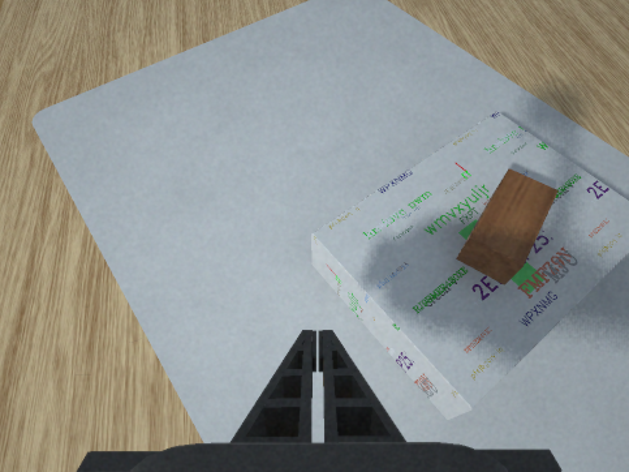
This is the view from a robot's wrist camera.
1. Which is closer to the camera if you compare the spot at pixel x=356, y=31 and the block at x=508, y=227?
block at x=508, y=227
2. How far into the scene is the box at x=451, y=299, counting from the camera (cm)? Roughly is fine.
25
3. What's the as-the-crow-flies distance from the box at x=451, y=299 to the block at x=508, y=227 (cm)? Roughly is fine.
6
